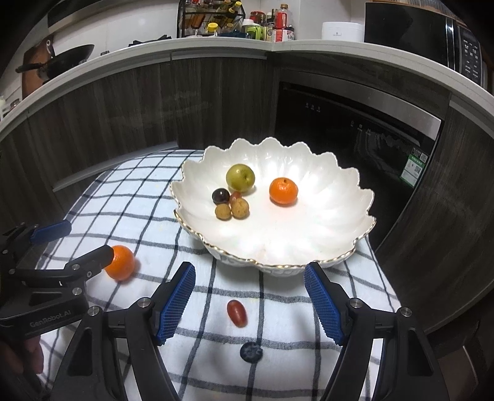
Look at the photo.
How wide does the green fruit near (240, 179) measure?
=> 47 millimetres
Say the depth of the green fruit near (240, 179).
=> 300 millimetres
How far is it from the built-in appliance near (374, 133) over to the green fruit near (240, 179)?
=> 361 millimetres
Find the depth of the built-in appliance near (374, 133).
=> 367 millimetres
